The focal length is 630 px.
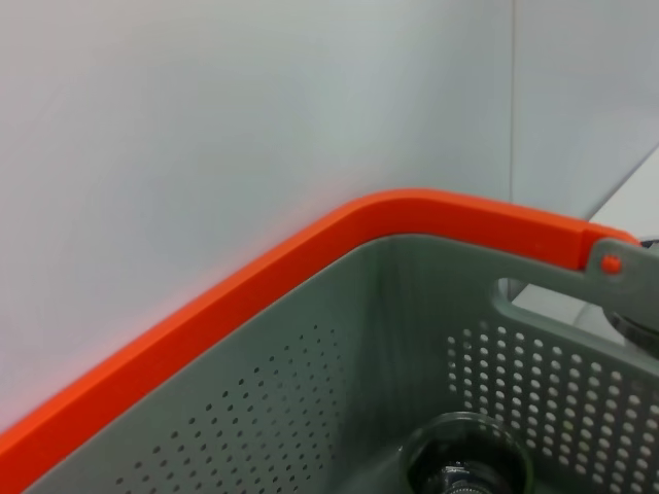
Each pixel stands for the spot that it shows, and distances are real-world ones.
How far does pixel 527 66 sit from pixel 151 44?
293 mm

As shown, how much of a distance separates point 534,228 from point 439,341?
10.5 cm

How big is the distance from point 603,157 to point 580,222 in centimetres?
34.2

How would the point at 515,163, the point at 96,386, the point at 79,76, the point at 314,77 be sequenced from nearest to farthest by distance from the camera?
1. the point at 79,76
2. the point at 96,386
3. the point at 314,77
4. the point at 515,163

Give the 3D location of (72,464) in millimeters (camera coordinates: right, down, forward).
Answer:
(-102, 88, 259)

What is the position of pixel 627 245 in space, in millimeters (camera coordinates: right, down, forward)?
(131, -2, 272)

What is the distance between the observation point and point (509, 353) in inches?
13.68

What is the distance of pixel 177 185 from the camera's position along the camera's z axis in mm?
264

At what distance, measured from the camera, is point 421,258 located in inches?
13.52

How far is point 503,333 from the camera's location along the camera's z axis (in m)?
0.344

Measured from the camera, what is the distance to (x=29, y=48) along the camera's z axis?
20.6 centimetres

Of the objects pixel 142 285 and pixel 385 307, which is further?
pixel 385 307

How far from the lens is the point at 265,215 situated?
30.5cm

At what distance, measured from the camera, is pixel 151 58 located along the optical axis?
0.778 feet

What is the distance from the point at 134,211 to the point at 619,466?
0.920 ft

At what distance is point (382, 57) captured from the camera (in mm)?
329

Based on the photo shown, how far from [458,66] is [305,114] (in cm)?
12.8

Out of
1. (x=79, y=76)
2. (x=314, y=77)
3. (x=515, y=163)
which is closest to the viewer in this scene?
(x=79, y=76)

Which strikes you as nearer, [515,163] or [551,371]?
[551,371]

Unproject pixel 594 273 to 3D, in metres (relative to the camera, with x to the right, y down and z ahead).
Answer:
(0.123, 0.010, 0.287)

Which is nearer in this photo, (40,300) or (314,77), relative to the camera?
(40,300)

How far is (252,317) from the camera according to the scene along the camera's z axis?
1.003 feet

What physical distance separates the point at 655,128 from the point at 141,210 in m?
0.595
